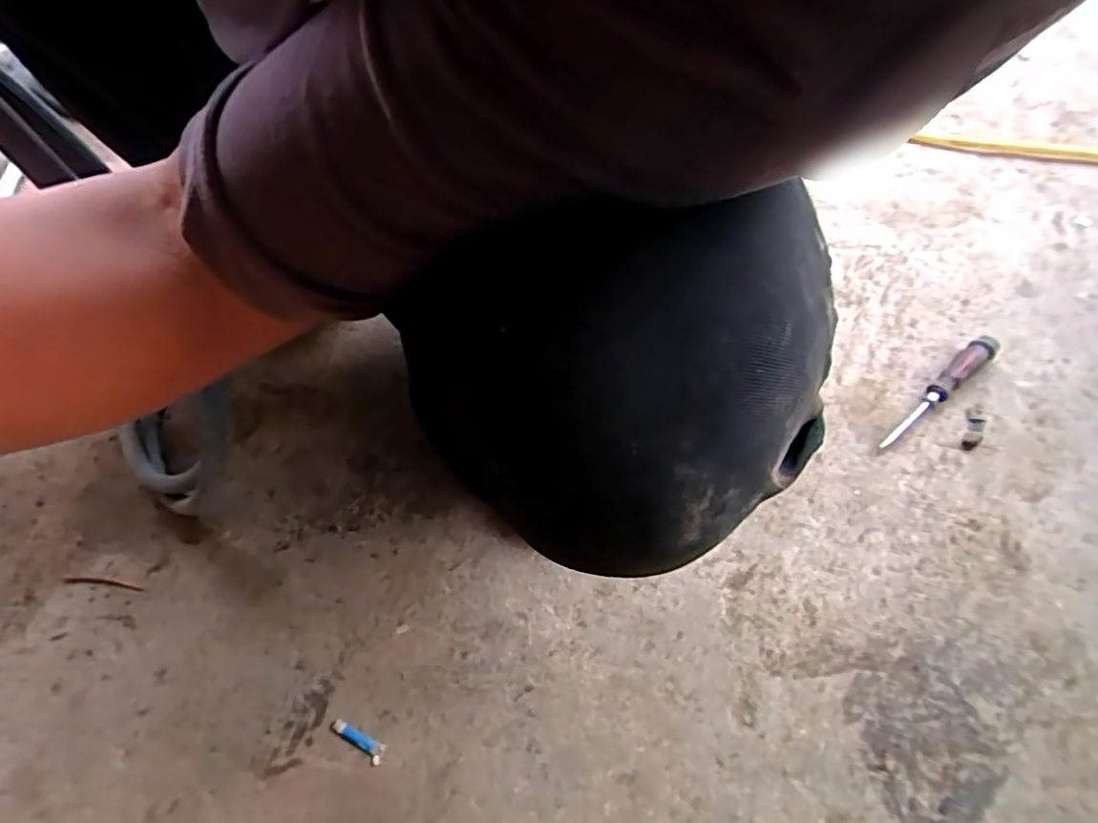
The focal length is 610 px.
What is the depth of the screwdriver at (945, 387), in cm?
61.3
